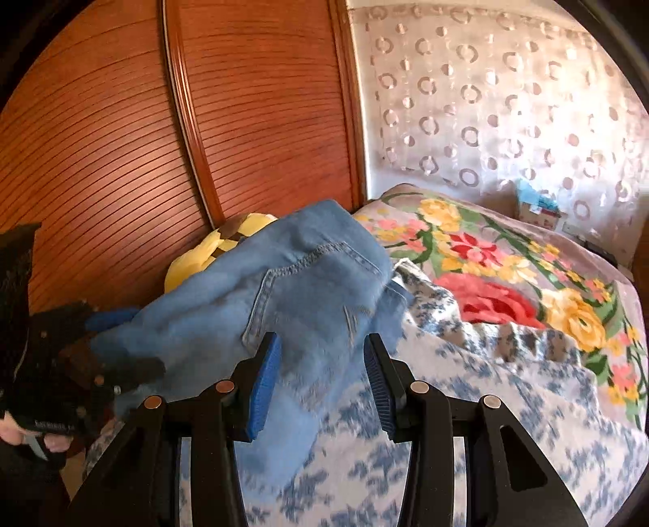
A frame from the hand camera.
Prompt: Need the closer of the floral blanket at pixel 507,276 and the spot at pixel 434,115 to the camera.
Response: floral blanket at pixel 507,276

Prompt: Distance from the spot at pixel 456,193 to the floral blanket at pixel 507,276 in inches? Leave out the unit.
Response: 46.2

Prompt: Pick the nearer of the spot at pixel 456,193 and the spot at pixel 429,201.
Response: spot at pixel 429,201

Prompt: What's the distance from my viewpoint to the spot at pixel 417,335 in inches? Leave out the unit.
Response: 11.3

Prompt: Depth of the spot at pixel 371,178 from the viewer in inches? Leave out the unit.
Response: 80.5

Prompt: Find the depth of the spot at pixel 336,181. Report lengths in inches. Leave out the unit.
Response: 40.1

